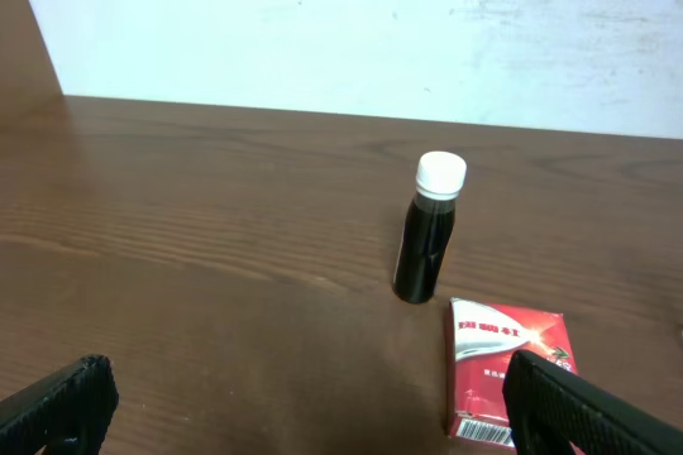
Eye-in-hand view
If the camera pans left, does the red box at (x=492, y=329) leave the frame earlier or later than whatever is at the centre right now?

Earlier.

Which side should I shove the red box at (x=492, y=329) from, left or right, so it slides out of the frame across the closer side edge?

Left.

